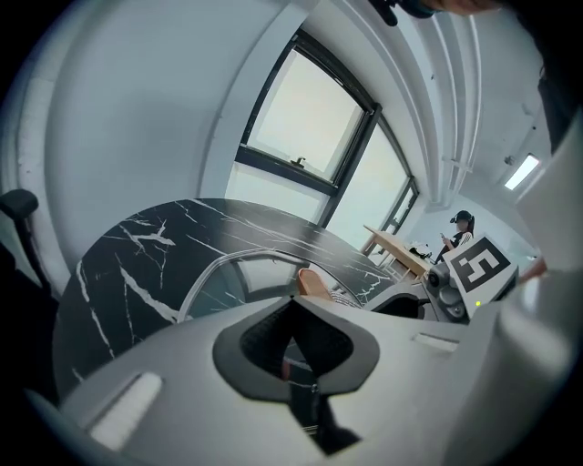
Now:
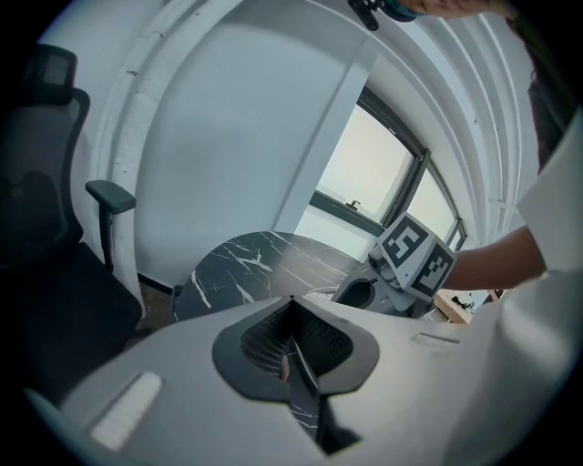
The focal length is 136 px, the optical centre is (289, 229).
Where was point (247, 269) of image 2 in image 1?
[139, 248]
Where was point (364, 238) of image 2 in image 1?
[315, 197]
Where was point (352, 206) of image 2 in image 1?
[298, 163]
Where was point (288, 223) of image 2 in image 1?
[214, 186]
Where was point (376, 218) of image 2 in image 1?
[326, 176]
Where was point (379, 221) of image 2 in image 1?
[329, 179]
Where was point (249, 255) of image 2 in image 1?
[148, 230]
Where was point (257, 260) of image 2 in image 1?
[157, 234]
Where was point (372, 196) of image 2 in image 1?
[319, 152]
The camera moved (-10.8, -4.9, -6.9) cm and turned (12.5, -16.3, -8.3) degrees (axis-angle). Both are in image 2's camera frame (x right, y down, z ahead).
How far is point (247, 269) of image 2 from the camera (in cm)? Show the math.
Same point in image 1: (139, 248)
Lens distortion: too large to triangulate
Depth: about 28.7 cm
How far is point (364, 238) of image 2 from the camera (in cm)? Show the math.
Same point in image 1: (315, 197)
Lens distortion: too large to triangulate
Depth: about 112.2 cm
